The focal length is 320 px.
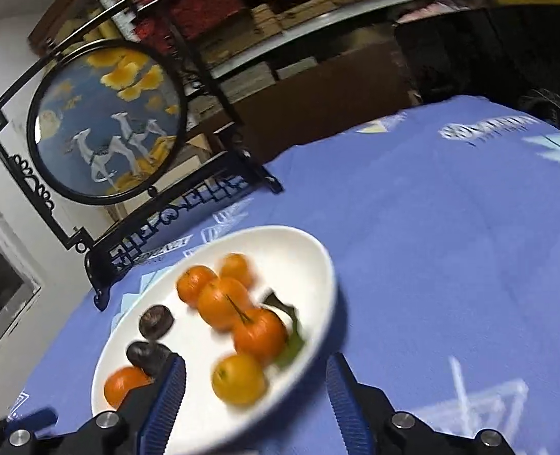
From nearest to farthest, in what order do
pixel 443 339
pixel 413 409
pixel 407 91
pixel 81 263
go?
pixel 413 409
pixel 443 339
pixel 407 91
pixel 81 263

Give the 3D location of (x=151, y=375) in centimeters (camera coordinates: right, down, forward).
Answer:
(-11.2, 12.6, 23.5)

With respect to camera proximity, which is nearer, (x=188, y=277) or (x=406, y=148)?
(x=188, y=277)

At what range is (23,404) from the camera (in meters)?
0.32

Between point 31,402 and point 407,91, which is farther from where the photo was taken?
point 407,91

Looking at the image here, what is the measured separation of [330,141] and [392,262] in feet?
1.40

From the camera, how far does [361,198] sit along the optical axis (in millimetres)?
377

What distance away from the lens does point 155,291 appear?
35.5 centimetres

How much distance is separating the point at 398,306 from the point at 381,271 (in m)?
0.04

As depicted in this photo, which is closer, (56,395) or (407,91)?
(56,395)

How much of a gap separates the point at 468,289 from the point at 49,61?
2.254 feet

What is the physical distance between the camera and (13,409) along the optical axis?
31.8cm

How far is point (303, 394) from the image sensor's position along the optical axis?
188mm

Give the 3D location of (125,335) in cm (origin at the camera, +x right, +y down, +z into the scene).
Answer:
(-17.6, 11.9, 31.2)

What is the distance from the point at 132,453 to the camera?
0.06 metres

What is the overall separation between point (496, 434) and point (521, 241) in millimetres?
194

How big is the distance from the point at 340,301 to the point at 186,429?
0.16m

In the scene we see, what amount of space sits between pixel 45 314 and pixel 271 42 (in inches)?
59.09

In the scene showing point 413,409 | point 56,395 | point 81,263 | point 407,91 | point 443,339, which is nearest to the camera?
point 413,409

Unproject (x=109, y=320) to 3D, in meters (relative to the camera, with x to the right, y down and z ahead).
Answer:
(-0.270, 0.140, 0.431)

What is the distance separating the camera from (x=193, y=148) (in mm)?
1296

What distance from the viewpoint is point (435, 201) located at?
29.5 cm

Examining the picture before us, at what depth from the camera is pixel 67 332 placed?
47.8 cm
